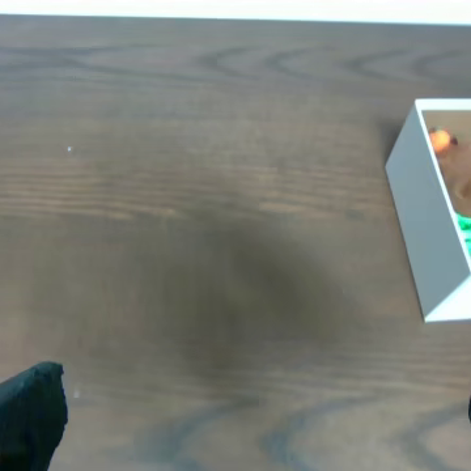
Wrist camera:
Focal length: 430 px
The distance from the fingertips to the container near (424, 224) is 13.2 inches.
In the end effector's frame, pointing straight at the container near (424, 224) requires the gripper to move down.
